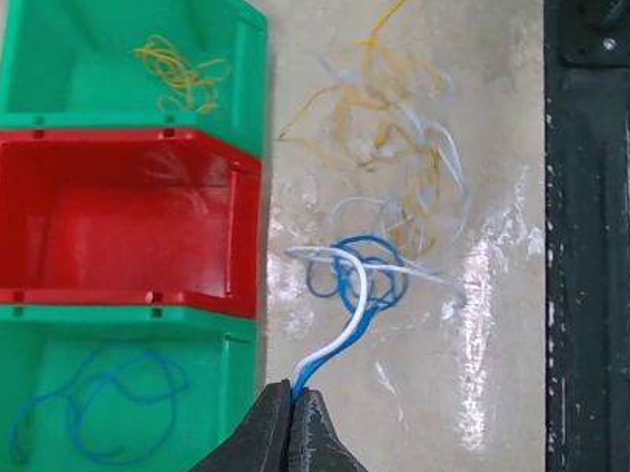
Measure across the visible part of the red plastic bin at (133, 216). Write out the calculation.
Actual size ≈ 11.9 cm
Opposite edges: (112, 304), (121, 129)
Apparent size = √((121 - 112)² + (304 - 129)²) = 175 px
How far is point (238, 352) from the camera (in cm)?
40.9
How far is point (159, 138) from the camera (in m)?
0.399
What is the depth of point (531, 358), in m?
0.443
